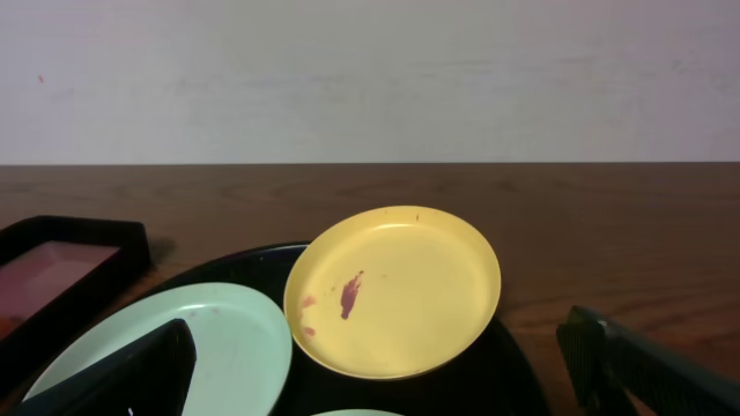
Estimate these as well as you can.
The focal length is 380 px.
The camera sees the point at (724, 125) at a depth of 51.3cm.
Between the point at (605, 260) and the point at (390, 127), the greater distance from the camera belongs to the point at (390, 127).
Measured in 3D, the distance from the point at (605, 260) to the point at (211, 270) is 39.3cm.
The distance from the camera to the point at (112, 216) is 52.8cm.
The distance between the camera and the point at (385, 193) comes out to 52.8cm.
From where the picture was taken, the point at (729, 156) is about 53.1cm away.
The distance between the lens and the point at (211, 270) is 37.4cm.
